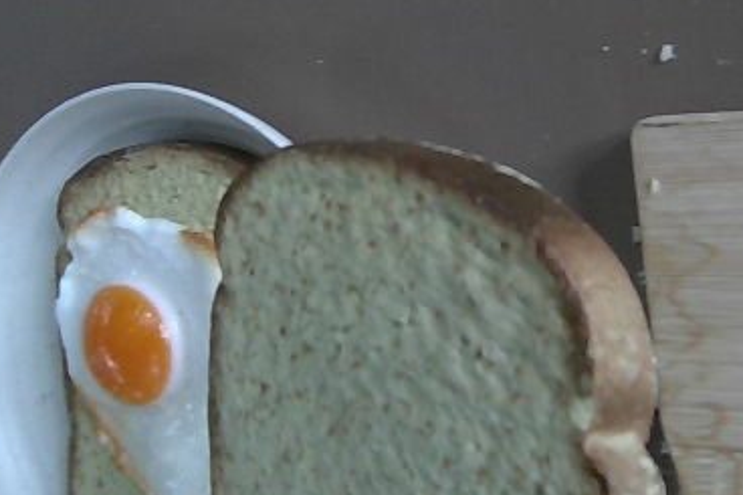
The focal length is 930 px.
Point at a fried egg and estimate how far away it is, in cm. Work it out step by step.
Location: (142, 279)
Endpoints: (129, 473), (140, 217)
Size in the image = sqrt((140 - 129)^2 + (473 - 217)^2) = 256 px
Actual size: about 8.7 cm
Distance from the camera = focal length * actual size / size in the image = 930 * 8.7 / 256 = 31.6 cm
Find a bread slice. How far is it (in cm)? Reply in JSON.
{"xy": [433, 364], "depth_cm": 17.2}
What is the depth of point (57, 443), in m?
0.365
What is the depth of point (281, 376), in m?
0.199
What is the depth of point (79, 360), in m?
0.307
